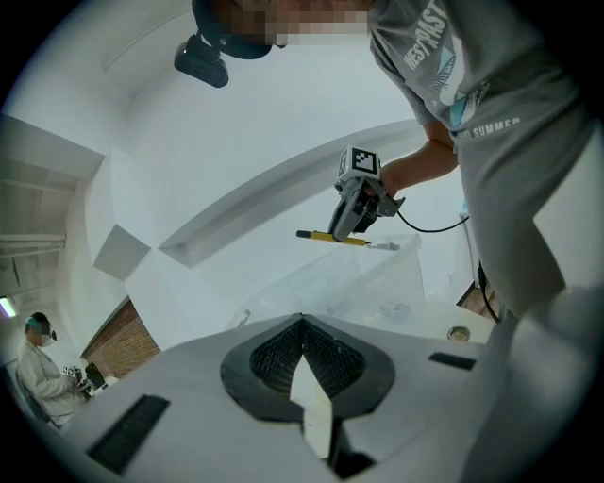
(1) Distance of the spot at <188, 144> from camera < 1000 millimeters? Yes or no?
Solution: Yes
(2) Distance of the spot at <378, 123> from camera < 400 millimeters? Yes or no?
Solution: No
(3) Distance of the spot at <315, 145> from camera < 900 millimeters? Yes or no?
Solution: Yes
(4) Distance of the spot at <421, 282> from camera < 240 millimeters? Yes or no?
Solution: No
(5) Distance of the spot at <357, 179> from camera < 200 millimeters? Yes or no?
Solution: No
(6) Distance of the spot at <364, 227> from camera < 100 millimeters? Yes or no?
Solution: No
